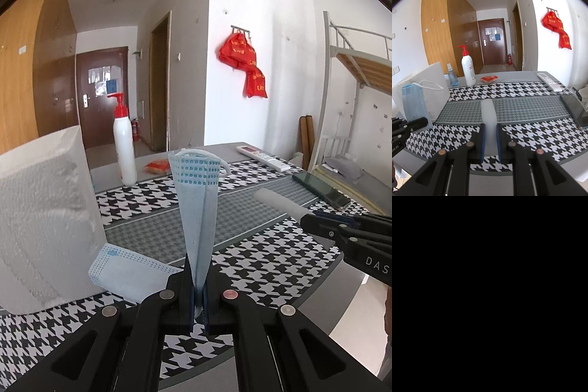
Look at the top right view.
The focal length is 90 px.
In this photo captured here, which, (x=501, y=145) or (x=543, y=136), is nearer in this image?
(x=501, y=145)

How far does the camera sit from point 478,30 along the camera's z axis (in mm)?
2964

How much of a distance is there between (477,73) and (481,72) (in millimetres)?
336

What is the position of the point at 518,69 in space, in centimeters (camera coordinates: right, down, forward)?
(87.7, -90.3, 273.1)

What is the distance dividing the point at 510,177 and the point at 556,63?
158.0cm

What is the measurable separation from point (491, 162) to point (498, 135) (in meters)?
0.098

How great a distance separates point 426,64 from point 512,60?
2.922 meters

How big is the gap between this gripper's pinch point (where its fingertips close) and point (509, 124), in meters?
0.109

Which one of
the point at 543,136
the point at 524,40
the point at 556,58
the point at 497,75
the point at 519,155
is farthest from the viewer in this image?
the point at 524,40

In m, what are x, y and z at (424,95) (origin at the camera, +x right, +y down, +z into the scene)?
(-0.186, -0.010, 0.216)

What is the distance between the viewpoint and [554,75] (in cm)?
122.5

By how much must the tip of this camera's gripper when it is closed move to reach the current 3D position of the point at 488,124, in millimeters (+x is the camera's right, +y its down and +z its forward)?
(-4, -7, -3)

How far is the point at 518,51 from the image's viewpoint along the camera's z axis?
2.411 m

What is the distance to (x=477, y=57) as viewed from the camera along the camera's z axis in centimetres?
283.5

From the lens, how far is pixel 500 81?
44.3 cm

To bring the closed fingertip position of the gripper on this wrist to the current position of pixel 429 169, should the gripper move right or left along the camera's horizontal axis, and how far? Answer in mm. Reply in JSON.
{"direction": "left", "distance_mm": 48}

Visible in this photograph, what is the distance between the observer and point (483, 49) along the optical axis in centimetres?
343.4

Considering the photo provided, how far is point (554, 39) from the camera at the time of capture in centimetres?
89.6

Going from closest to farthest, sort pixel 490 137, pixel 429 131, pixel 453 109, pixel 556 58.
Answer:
pixel 490 137
pixel 429 131
pixel 453 109
pixel 556 58

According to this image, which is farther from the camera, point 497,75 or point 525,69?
point 525,69

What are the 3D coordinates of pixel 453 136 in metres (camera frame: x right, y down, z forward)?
(-0.093, 0.098, 0.207)

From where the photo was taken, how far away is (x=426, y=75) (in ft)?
0.741

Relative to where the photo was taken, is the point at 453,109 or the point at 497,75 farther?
the point at 497,75

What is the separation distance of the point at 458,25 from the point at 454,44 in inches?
20.84

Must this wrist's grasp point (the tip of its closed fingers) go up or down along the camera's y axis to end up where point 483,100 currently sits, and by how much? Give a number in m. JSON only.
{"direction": "up", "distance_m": 0.038}

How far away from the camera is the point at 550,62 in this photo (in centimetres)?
111.8

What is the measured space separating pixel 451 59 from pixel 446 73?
0.922 feet
